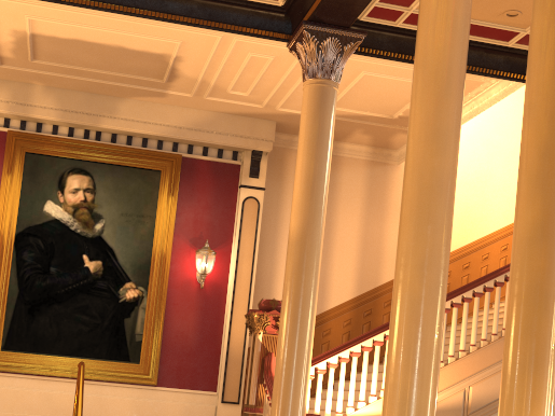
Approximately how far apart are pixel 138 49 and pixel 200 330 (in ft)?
14.0

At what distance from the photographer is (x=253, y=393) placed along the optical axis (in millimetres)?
10138

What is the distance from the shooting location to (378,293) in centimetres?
1477

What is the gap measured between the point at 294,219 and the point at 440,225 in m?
3.33

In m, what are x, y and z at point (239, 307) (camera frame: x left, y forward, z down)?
(0.53, 13.88, 1.49)

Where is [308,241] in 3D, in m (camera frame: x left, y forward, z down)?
(-0.32, 9.26, 0.34)

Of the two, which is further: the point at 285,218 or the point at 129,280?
the point at 285,218

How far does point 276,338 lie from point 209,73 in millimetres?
3933

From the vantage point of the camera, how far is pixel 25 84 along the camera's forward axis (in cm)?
1346

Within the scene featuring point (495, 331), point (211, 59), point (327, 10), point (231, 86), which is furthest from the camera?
point (231, 86)

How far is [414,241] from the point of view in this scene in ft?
20.1

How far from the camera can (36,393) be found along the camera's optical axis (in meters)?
13.1

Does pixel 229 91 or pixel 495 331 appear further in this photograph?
pixel 229 91

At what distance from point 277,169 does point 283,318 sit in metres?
5.84

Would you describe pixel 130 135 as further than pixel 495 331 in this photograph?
Yes

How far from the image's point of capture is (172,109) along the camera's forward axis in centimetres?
1389

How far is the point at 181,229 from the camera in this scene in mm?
14003

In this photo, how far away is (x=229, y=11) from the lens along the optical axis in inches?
391

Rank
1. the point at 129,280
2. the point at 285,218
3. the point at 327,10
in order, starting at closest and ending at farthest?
the point at 327,10 → the point at 129,280 → the point at 285,218

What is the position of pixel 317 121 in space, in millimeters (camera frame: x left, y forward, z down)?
(-388, 9510, -843)

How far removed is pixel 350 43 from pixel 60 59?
4526 millimetres

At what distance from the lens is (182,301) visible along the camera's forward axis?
45.3 ft

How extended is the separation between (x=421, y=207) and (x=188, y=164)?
330 inches
